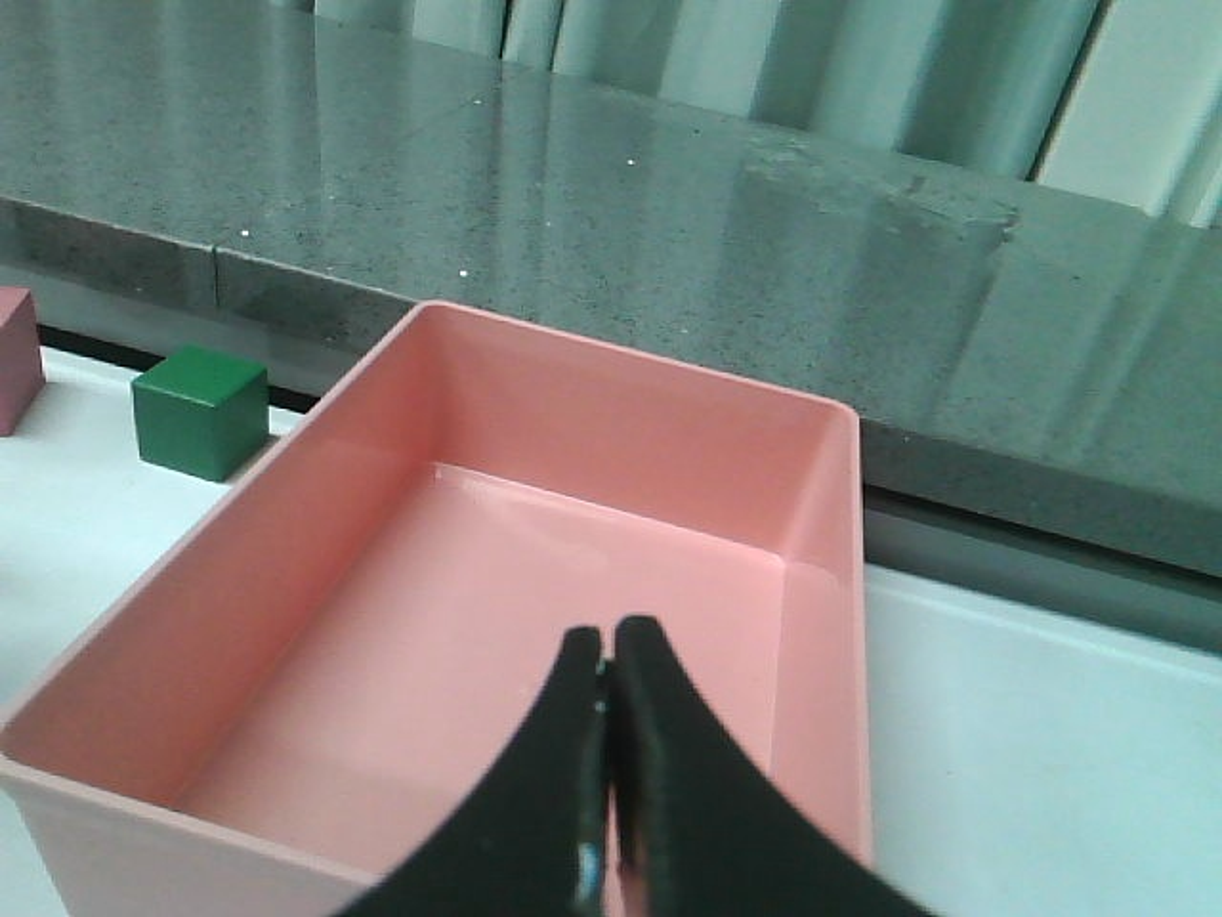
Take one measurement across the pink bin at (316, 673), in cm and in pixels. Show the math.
Real size ≈ 26.7 cm
Opposite edges: (103, 618), (860, 595)
Size in pixels = √((860 − 103)² + (618 − 595)²) = 757 px
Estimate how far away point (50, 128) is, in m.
0.628
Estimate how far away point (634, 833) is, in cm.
8.5
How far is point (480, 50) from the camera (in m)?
1.066
